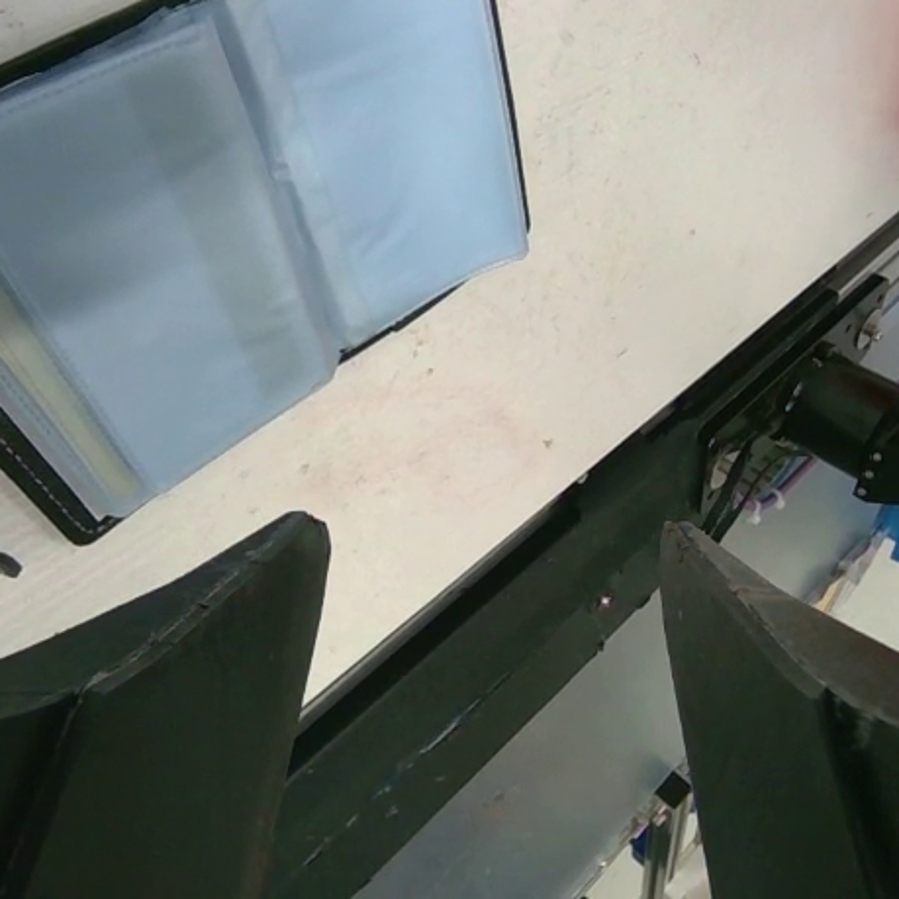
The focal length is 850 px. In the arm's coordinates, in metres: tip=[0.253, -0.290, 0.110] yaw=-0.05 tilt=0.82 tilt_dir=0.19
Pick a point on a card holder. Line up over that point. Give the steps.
Card holder: pixel (122, 234)
Going straight down, the gripper lands at: (220, 335)
Gap right in the picture: about -0.014 m
Gap up in the picture: about 0.031 m
Picture right, in the arm's axes = (cos(yaw), sin(yaw)) = (cos(-0.05), sin(-0.05)) = (0.999, -0.050)
Picture up, in the arm's axes = (-sin(yaw), cos(yaw)) = (0.050, 0.999)
Move = gap right * picture right + gap up * picture up = -0.014 * (0.999, -0.050) + 0.031 * (0.050, 0.999) = (-0.012, 0.032) m
Target = tip + move = (0.253, -0.290) + (-0.012, 0.032) = (0.241, -0.258) m
Length of the move = sqrt((-0.012)^2 + 0.032^2) = 0.034 m
Lined up before moving (within 0.02 m)? 0.034 >= 0.02, so no
